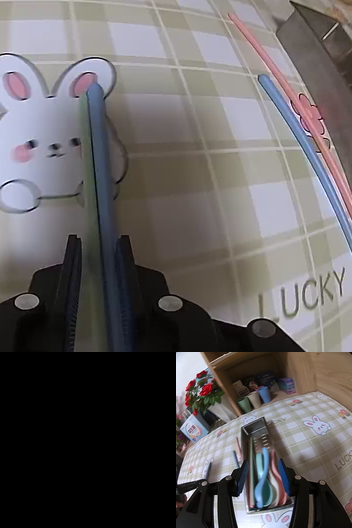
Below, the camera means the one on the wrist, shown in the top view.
Question: Could you check if the surface at (267, 185) is closer to the camera than 10 centimetres?
[a] Yes [b] No
Answer: b

Question: Estimate depth: the blue chopstick at pixel (320, 169).
[a] 33.9 centimetres [b] 21.7 centimetres
Answer: b

Question: Tell me which of the surface at (90, 179) and the long metal tray at pixel (345, 142) is more distant from the lens.
[a] the long metal tray at pixel (345, 142) [b] the surface at (90, 179)
Answer: a

Question: How far does the camera sit from the pink chopstick at pixel (310, 122)?
[a] 49.3 centimetres [b] 11.0 centimetres [c] 104.6 centimetres [d] 23.2 centimetres
Answer: d

Question: Which is nearer to us in this shot, the surface at (257, 115) or the surface at (216, 300)?
[a] the surface at (257, 115) [b] the surface at (216, 300)
Answer: b

